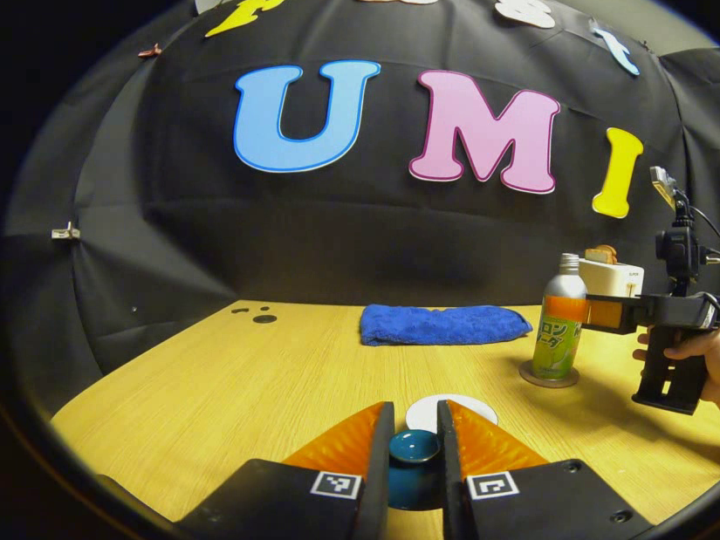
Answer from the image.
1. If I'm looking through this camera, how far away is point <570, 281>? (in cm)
28.0 centimetres
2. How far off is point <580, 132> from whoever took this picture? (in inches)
19.0 inches
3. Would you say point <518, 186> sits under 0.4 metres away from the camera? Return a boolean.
false
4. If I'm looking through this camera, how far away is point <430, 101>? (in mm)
507 millimetres
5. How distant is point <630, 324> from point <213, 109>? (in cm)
89.5 centimetres
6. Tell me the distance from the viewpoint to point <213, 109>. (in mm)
504 millimetres
